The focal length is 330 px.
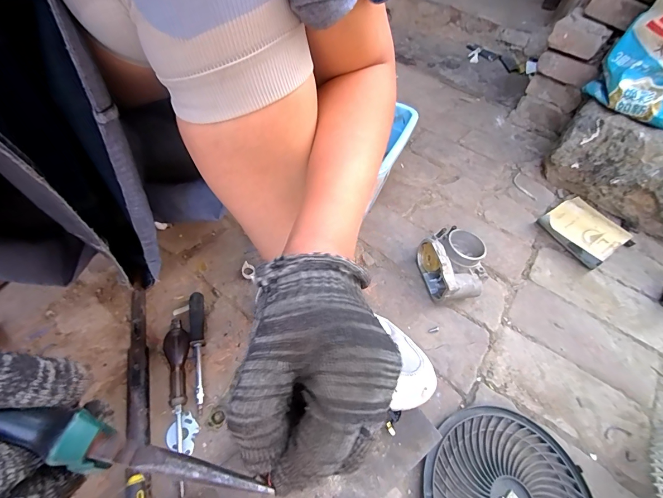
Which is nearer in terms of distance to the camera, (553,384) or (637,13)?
(553,384)

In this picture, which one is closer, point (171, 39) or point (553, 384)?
point (171, 39)

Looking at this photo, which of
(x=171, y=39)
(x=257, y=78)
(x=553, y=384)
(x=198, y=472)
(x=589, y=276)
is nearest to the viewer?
(x=198, y=472)

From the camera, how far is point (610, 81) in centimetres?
69.0

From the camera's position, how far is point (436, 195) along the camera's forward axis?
74.9 cm

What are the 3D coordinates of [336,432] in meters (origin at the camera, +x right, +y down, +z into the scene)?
(0.002, 0.080, 0.145)

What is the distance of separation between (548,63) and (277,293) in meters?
1.05

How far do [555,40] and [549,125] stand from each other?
21.5 centimetres

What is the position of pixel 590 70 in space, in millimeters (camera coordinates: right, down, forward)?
(645, -444, 826)

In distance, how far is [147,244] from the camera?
0.42 m

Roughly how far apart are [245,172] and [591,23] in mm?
1002

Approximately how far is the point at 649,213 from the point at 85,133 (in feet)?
3.17

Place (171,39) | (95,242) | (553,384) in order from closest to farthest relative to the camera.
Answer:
1. (171,39)
2. (95,242)
3. (553,384)

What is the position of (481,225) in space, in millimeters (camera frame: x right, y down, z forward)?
(315, -50, 697)

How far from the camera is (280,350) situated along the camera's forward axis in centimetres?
16.4

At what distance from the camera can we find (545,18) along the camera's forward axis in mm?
1316

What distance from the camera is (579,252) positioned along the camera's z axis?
634 mm

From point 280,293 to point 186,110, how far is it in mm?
147

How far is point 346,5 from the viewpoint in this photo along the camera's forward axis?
0.617 feet

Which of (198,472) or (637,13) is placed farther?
(637,13)

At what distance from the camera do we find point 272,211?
305mm

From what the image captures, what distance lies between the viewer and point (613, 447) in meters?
0.45

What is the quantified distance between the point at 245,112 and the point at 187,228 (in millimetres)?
432
